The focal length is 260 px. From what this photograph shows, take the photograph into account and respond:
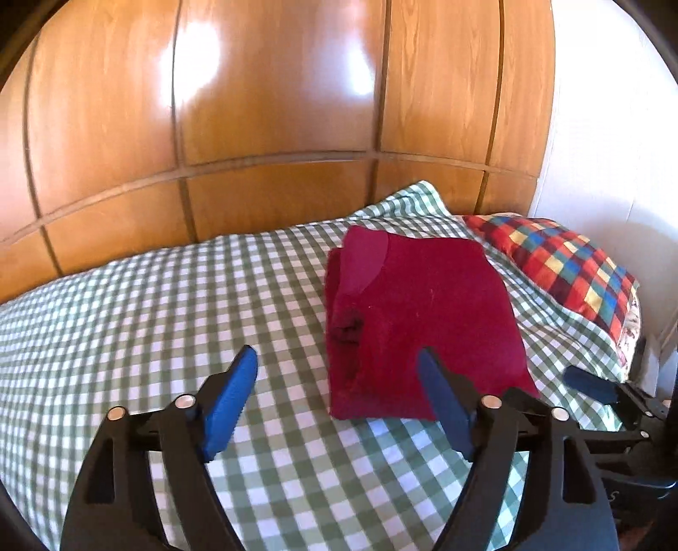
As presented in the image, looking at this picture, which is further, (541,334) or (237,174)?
(237,174)

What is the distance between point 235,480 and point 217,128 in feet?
1.664

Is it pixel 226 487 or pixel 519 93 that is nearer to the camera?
pixel 226 487

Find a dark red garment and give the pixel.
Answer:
(419,321)

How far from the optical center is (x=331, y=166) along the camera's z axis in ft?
1.654

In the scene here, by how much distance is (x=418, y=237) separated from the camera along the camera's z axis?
50.5 cm

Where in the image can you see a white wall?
(606, 140)

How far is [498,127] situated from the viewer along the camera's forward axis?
0.566 meters

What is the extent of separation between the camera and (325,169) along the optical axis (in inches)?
19.80

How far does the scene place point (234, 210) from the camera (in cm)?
47.7

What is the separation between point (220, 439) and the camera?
0.221 ft

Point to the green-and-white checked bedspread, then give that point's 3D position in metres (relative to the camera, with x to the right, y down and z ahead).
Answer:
(148, 305), at (-0.273, 0.030, 0.303)

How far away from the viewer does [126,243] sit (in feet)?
1.331

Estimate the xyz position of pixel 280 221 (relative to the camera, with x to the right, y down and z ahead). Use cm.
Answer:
(-12.4, -13.2, 53.2)

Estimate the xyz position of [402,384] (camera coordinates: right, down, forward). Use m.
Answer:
(0.047, 0.074, 0.183)

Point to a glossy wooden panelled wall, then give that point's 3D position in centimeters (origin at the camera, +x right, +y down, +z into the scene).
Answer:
[254, 106], at (-15.3, -32.0, 37.4)

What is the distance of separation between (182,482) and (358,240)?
341 millimetres

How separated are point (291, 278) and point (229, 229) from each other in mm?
218

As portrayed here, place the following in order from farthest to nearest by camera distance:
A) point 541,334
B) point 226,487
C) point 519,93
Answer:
1. point 519,93
2. point 541,334
3. point 226,487

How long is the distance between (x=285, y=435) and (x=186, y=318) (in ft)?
0.651

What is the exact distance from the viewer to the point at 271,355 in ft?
0.895
